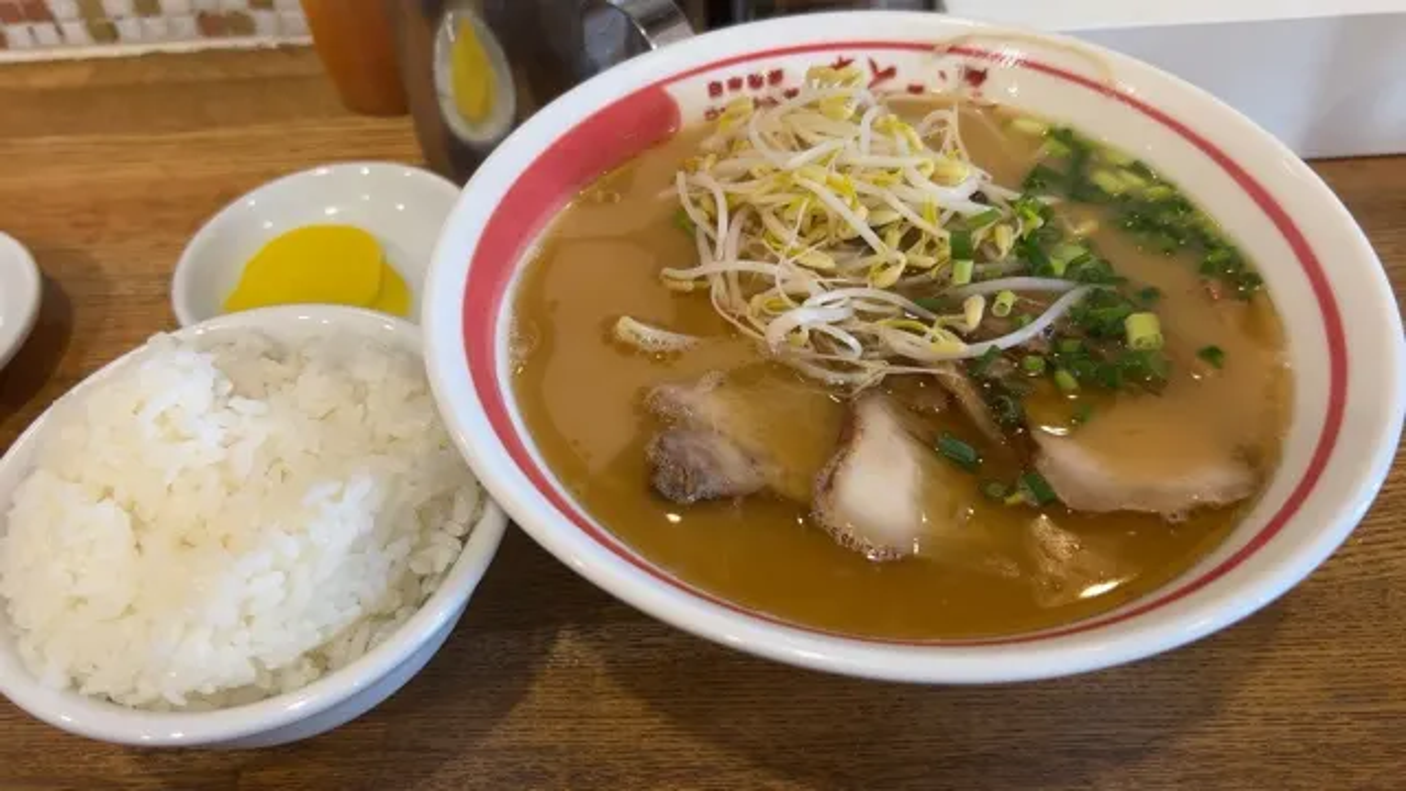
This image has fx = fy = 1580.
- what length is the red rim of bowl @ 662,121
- That's around 22.3 centimetres.
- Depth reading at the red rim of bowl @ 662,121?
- About 42.9 centimetres from the camera.
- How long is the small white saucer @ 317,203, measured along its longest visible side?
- 9.3 centimetres or so.
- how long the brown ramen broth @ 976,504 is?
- I'd say 17.7 centimetres.
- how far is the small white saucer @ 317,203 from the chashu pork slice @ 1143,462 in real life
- The distance is about 28.3 centimetres.
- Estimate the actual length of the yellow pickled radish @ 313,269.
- 4.9 centimetres or so.
